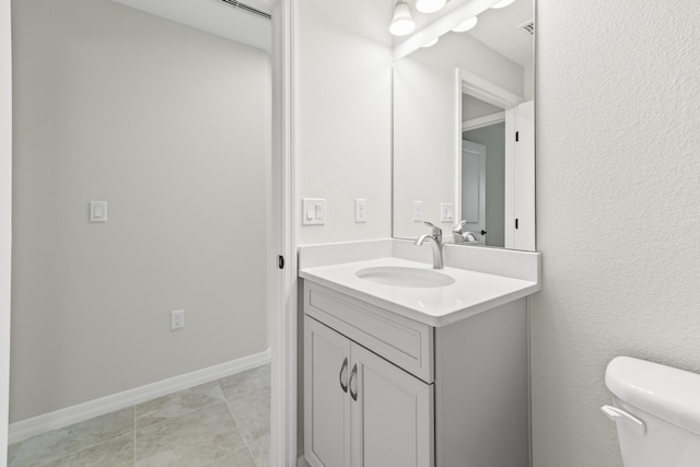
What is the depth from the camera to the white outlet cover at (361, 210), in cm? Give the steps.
Opposite edges: (360, 198), (360, 223)
True size across the view ≈ 11.8 cm
Apparent size = 223 − 198 = 25 px
Focal length ≈ 320 px
Depth = focal length × true size / apparent size = 320 × 11.8 / 25 = 151.0 cm
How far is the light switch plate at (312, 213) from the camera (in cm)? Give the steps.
Opposite edges: (312, 198), (312, 225)
True size across the view ≈ 11.9 cm
Apparent size = 225 − 198 = 27 px
Depth = focal length × true size / apparent size = 320 × 11.9 / 27 = 141.0 cm
